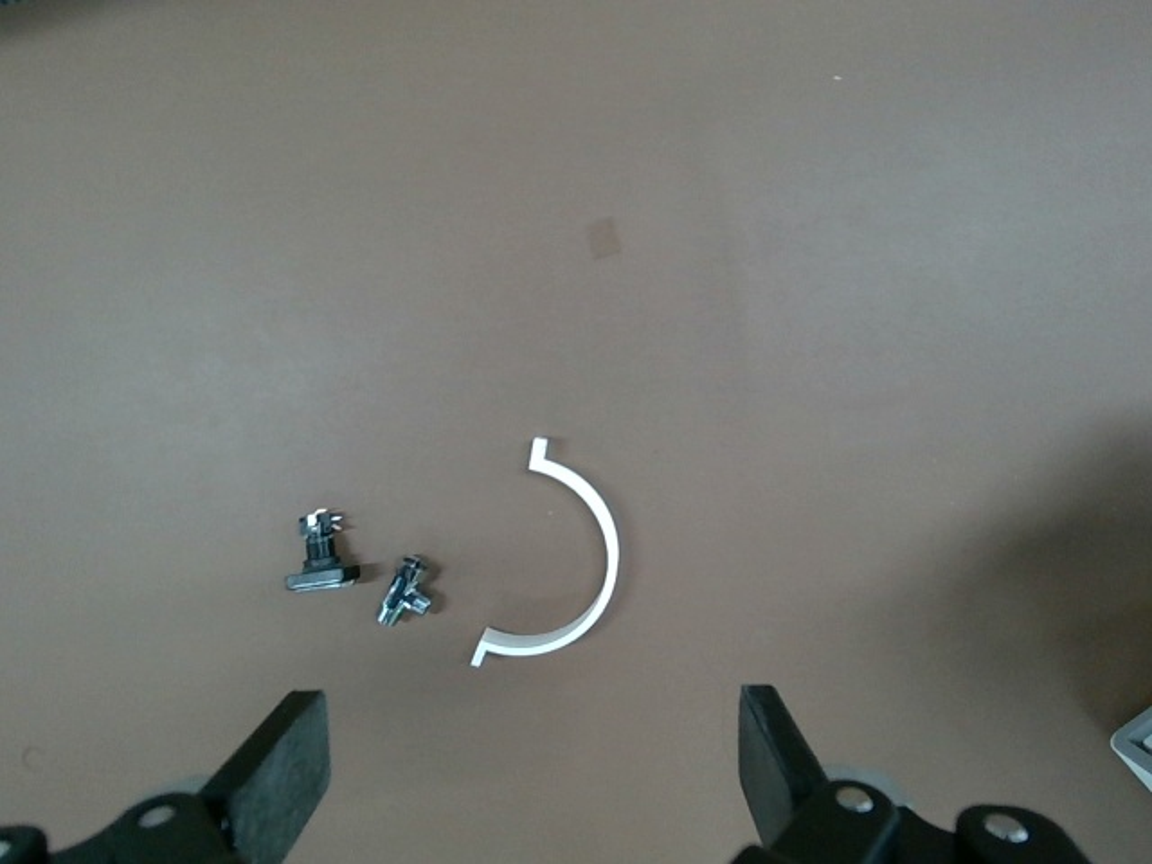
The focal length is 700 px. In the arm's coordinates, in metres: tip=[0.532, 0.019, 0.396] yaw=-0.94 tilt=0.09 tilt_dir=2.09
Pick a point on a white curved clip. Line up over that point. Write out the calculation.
White curved clip: pixel (494, 643)
Spot straight below the gripper: (616, 477)
Error right in the picture ≈ -0.103 m
Error up in the picture ≈ -0.136 m
Picture right, in the arm's axes = (cos(yaw), sin(yaw)) = (cos(-0.94), sin(-0.94)) = (0.590, -0.808)
Picture up, in the arm's axes = (-sin(yaw), cos(yaw)) = (0.808, 0.590)
Move = error right × picture right + error up × picture up = -0.103 × (0.590, -0.808) + (-0.136) × (0.808, 0.590) = (-0.171, 0.003) m
New position = tip + move = (0.532, 0.019) + (-0.171, 0.003) = (0.361, 0.022) m
Distance to move = √((-0.171)² + 0.003²) = 0.171 m
Lined up before moving (within 0.02 m)? 0.171 ≥ 0.02, so no
